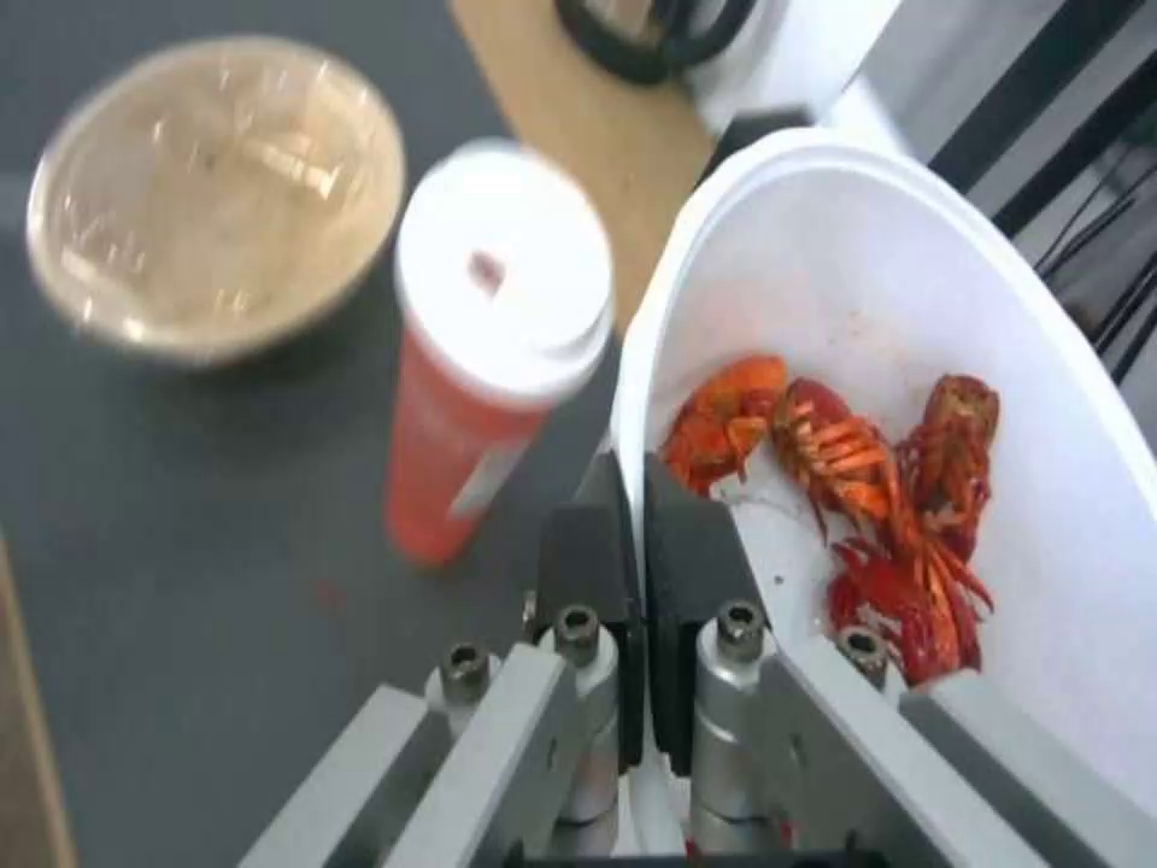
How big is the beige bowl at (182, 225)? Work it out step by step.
True span ≈ 21.3 cm
Endpoints: (66, 316), (367, 82)
Span in the image = √((367 - 66)² + (316 - 82)²) = 381 px
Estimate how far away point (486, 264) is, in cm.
22.8
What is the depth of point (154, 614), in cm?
30.8
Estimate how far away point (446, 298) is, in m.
0.219
